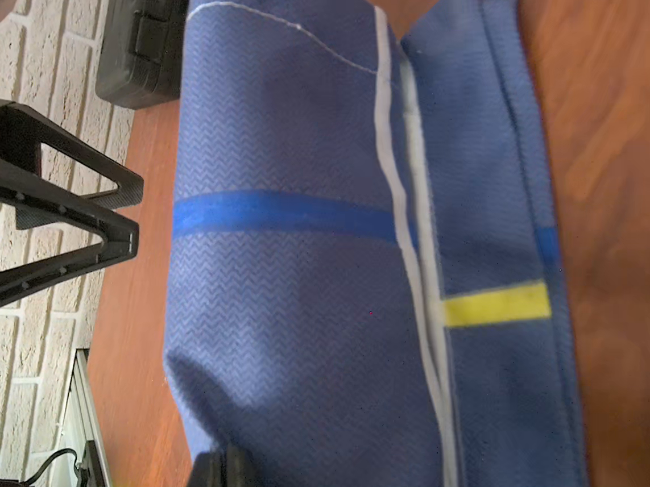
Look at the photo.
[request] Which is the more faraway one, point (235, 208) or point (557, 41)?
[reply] Point (557, 41).
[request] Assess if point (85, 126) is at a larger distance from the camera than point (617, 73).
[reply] Yes.
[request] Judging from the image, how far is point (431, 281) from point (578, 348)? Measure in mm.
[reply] Around 39 millimeters.
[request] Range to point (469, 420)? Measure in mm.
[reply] Around 128 millimeters.
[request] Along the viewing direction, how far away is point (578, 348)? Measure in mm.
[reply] Around 115 millimeters.
